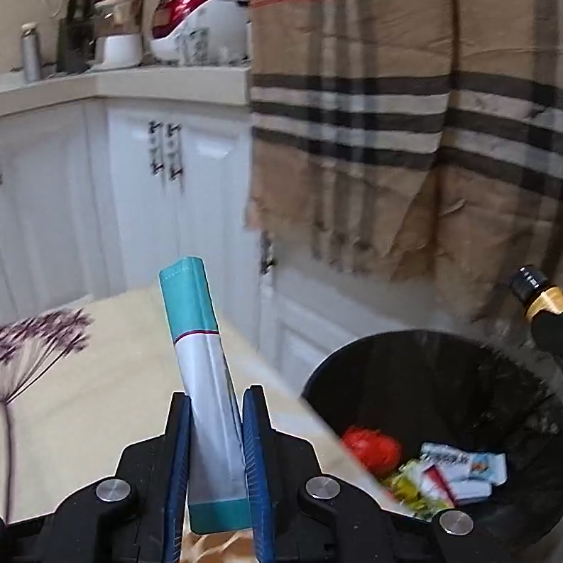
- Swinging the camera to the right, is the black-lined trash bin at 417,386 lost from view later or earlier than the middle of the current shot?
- Later.
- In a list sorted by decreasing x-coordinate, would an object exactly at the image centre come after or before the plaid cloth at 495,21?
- After.
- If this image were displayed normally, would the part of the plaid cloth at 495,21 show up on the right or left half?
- Right.
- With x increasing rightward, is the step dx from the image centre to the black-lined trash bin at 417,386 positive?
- Yes.
